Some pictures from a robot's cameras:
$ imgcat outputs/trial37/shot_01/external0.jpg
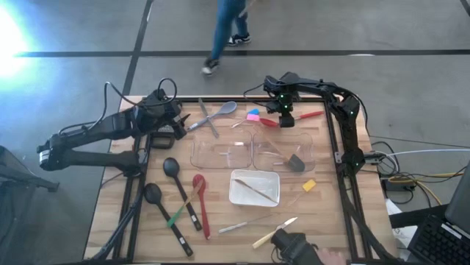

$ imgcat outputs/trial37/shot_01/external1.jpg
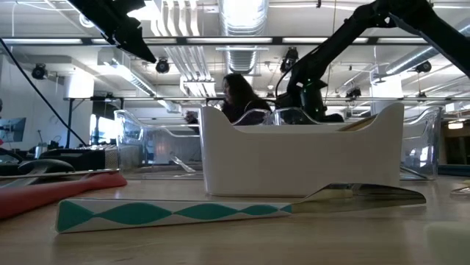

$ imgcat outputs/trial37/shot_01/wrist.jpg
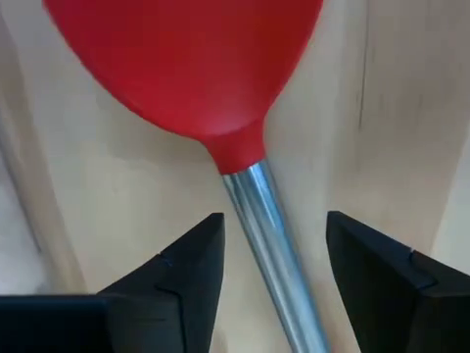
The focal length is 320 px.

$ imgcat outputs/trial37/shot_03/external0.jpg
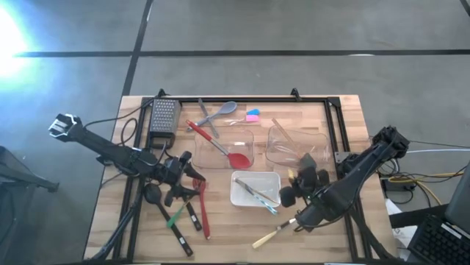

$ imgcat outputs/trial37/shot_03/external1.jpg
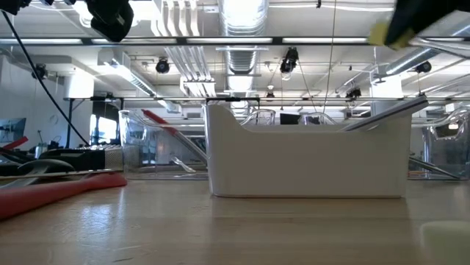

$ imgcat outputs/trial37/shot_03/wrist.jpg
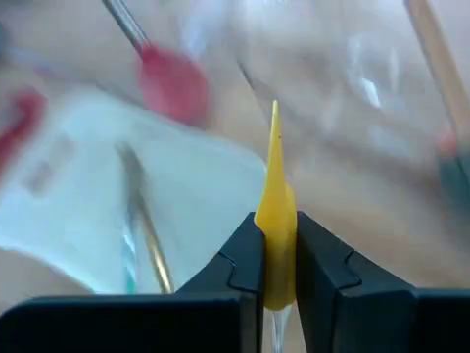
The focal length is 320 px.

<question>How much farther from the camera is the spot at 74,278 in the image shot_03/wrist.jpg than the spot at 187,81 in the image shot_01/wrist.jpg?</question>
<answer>22.3 centimetres.</answer>
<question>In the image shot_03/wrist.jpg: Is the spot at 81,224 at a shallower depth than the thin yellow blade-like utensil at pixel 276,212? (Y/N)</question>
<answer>N.</answer>
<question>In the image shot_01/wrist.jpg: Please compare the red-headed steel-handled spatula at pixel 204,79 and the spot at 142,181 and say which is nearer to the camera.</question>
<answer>The red-headed steel-handled spatula at pixel 204,79.</answer>
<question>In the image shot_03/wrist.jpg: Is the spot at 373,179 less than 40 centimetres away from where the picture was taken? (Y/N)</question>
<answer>Y.</answer>
